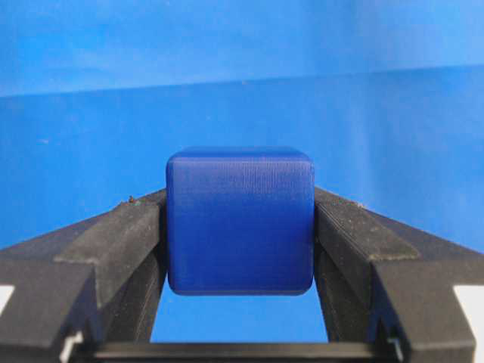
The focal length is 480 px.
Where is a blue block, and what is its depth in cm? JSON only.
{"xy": [240, 219], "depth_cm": 12.9}
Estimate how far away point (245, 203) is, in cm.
12.9
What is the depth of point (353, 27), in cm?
38.6
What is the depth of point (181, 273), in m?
0.131
